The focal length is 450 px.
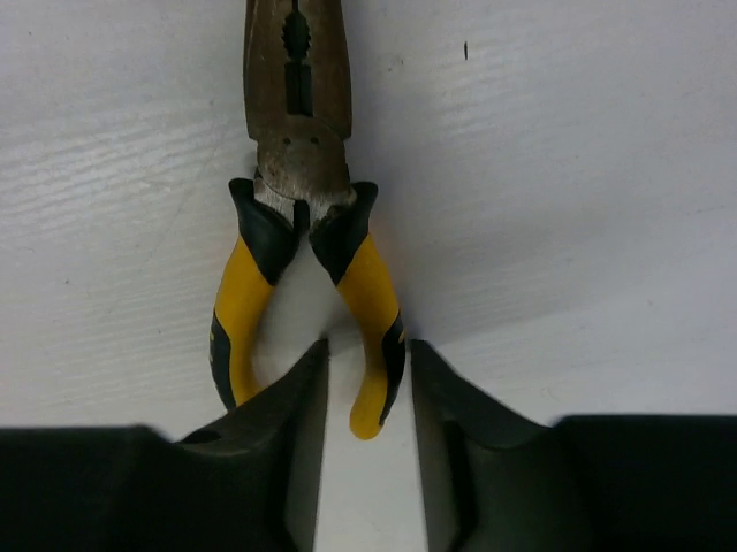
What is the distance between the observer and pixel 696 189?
118 millimetres

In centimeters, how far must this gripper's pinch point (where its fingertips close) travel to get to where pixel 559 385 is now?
7.7

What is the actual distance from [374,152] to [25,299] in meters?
0.107

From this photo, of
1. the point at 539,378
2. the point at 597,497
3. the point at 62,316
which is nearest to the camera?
the point at 597,497

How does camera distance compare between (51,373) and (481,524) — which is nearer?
(481,524)

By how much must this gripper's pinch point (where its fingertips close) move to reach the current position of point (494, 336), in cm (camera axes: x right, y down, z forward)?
(4.2, -0.4, 0.1)

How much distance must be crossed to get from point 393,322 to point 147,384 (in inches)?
3.53

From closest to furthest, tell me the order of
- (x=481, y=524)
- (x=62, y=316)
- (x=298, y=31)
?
(x=481, y=524) → (x=298, y=31) → (x=62, y=316)

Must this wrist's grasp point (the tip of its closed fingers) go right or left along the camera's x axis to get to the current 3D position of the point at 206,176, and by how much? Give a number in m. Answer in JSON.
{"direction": "left", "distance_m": 0.038}

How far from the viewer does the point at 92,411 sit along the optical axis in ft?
0.528

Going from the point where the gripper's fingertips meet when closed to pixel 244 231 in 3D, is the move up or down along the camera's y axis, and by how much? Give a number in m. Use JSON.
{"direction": "up", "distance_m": 0.034}

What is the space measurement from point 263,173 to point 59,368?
105mm

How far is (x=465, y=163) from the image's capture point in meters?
0.109

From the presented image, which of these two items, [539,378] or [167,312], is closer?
[167,312]

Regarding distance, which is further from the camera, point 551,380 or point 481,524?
point 551,380

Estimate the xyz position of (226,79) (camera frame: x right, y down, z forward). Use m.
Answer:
(-0.031, -0.042, 0.094)

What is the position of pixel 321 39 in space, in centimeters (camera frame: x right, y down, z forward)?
(-1.0, -4.5, 8.5)

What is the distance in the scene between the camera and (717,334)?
0.157m

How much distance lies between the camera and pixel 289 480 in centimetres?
7.6

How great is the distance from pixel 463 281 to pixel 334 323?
0.041 m

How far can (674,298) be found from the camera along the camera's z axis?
14.4 centimetres

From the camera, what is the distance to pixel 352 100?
0.098 meters

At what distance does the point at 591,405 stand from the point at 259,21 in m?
0.176

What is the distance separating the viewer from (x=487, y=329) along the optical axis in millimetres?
147

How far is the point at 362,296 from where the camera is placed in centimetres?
11.9

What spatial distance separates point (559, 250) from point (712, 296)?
60 mm

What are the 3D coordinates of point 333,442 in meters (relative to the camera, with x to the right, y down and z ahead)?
(-0.017, 0.067, 0.184)
